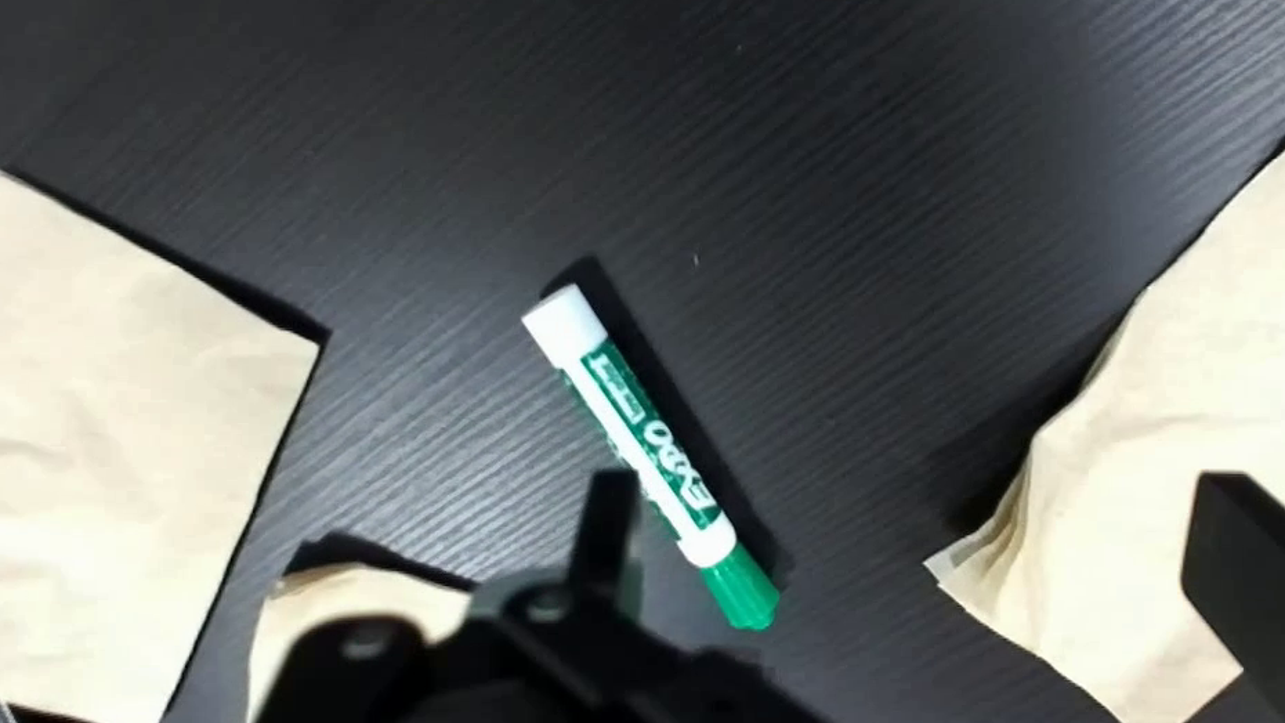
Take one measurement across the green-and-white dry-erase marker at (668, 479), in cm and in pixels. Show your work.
True size ~ 12.1 cm
Edges: (545, 298), (767, 625)
Size in the image = sqrt((767 - 545)**2 + (625 - 298)**2) = 395 px
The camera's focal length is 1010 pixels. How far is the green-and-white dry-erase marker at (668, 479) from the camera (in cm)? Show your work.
Distance = focal length * true size / size in the image = 1010 * 12.1 / 395 = 30.9 cm
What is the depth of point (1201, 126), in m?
0.269
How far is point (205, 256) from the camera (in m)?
0.303
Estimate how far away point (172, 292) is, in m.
0.304
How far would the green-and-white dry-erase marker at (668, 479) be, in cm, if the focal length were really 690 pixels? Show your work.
Distance = focal length * true size / size in the image = 690 * 12.1 / 395 = 21.1 cm
